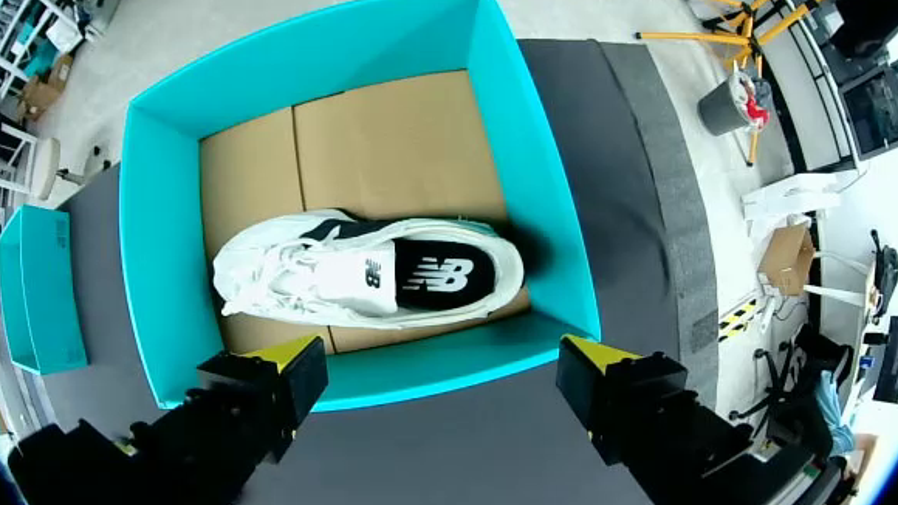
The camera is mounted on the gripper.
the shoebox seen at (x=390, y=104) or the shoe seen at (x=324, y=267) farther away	the shoebox
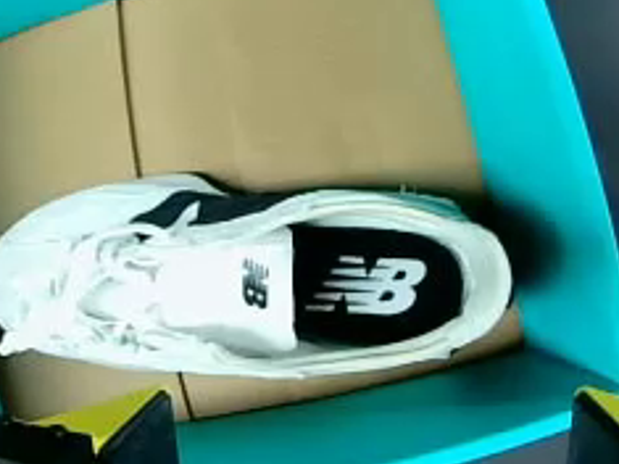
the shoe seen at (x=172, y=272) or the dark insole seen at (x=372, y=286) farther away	the dark insole
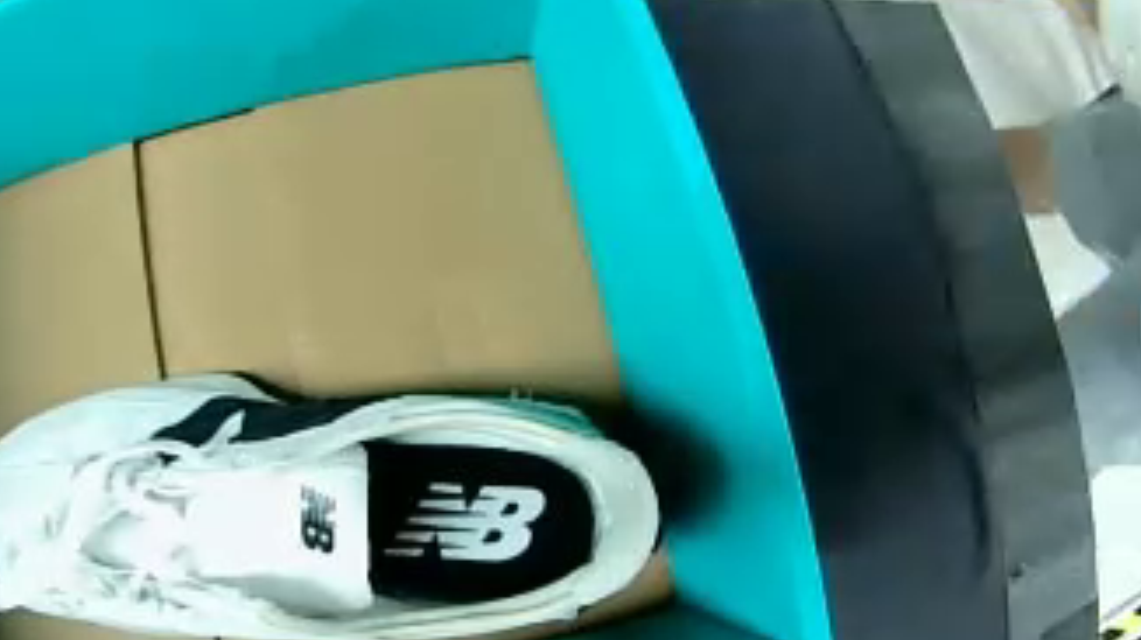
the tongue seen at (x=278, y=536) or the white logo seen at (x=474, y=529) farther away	the white logo
